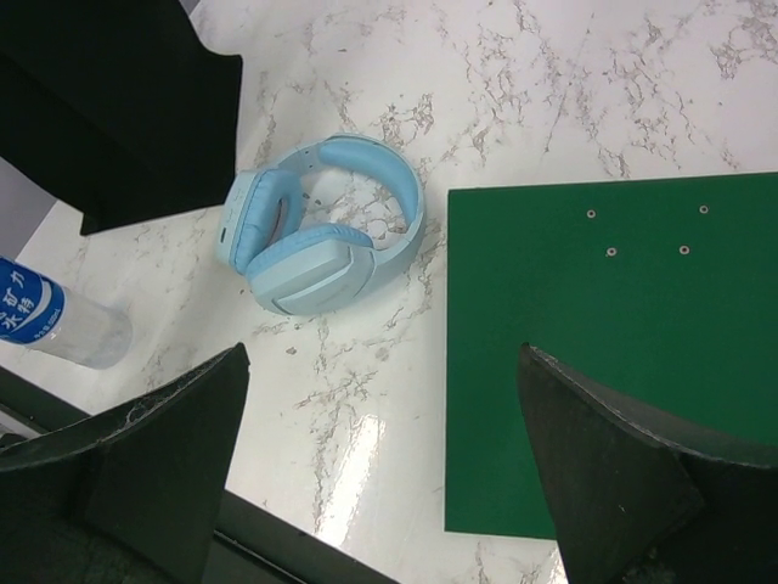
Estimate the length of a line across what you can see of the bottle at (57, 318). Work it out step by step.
Actual size: about 6.2 cm
Edge pixels: (43, 351), (70, 290)
Size in the image = sqrt((70 - 43)^2 + (351 - 290)^2) = 67 px
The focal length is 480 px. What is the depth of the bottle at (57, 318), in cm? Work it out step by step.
Distance = focal length * actual size / size in the image = 480 * 6.2 / 67 = 44.4 cm
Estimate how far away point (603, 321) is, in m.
0.372
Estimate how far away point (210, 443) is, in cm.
11.8
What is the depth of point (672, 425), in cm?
8.5
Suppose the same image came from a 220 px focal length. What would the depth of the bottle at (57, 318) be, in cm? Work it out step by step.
Distance = focal length * actual size / size in the image = 220 * 6.2 / 67 = 20.4 cm
